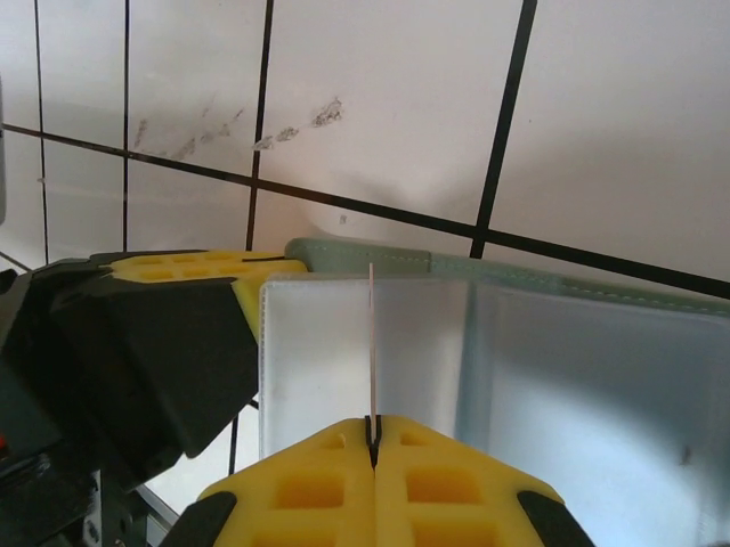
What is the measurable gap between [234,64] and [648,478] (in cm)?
20.3

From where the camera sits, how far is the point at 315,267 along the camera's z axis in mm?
176

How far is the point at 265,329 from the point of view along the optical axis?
13.6 cm

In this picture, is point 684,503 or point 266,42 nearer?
point 684,503

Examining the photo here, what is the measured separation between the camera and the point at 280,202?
7.18 inches

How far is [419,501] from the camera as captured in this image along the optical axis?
0.234 ft

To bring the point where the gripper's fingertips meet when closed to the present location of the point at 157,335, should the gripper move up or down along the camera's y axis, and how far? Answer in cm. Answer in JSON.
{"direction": "up", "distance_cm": 1.9}

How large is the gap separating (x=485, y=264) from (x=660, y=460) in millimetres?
68

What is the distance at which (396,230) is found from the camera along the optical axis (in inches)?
6.06

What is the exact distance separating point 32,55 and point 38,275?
228 millimetres

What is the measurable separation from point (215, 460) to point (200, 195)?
13.6 centimetres

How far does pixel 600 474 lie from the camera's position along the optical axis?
124 mm

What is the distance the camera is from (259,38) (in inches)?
6.94

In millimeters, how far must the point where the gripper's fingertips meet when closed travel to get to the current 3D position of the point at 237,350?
61

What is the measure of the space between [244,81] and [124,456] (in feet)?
0.474

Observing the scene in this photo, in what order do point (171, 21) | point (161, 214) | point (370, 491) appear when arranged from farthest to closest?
point (161, 214)
point (171, 21)
point (370, 491)

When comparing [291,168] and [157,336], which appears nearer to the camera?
[157,336]

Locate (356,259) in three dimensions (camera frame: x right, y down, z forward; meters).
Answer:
(-0.003, -0.007, 0.165)

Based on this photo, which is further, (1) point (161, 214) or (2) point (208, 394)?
(1) point (161, 214)

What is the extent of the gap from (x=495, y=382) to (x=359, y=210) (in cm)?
7.4

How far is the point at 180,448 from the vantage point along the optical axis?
0.449 ft

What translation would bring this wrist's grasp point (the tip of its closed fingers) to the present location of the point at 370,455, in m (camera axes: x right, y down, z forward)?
(-0.001, -0.005, -0.019)

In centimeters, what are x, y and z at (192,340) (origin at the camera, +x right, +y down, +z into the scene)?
(-4.9, 1.8, 12.8)

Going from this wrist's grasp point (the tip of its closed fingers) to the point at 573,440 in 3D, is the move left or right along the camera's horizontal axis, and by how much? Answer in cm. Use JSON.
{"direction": "right", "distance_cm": 5.7}

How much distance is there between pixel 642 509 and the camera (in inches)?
4.68

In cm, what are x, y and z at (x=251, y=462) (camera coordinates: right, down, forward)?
(-5.5, 8.9, 21.7)

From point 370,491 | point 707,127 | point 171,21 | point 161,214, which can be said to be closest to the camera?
point 370,491
